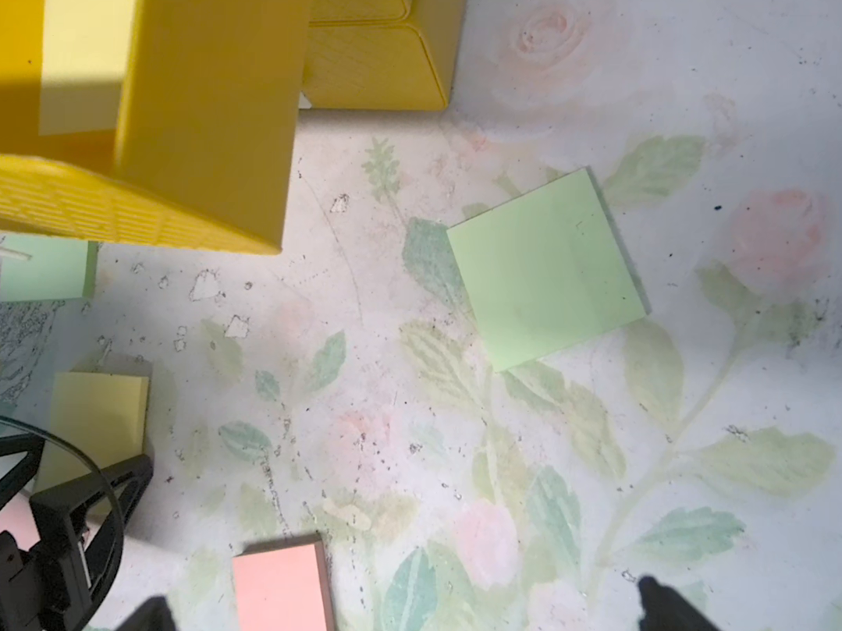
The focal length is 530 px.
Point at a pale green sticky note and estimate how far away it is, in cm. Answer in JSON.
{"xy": [552, 287], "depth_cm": 26.7}
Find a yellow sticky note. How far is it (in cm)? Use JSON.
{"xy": [99, 404], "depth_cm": 33.1}
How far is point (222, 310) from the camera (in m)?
0.33
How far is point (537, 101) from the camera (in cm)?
28.5
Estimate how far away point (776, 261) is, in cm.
24.2
